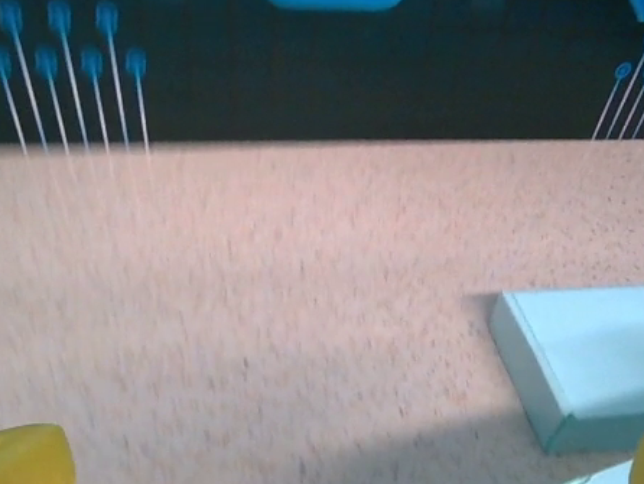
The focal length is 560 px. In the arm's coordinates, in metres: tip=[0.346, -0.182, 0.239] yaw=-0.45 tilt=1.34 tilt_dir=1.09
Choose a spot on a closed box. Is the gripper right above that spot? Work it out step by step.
Closed box: at (631, 361)
Going straight down, the gripper lands: below the image
Offset right in the image ≈ 0.205 m
Offset up in the image ≈ 0.182 m
Image right, in the arm's axes = (cos(yaw), sin(yaw)) = (cos(-0.45), sin(-0.45)) = (0.900, -0.435)
Image up, in the arm's axes = (-sin(yaw), cos(yaw)) = (0.435, 0.900)
Move = offset right × image right + offset up × image up = 0.205 × (0.900, -0.435) + 0.182 × (0.435, 0.900) = (0.264, 0.075) m
New position = tip + move = (0.346, -0.182) + (0.264, 0.075) = (0.610, -0.107) m
Distance to move = √(0.264² + 0.075²) = 0.274 m
Lined up (within 0.02 m)? 0.274 ≥ 0.02, so no
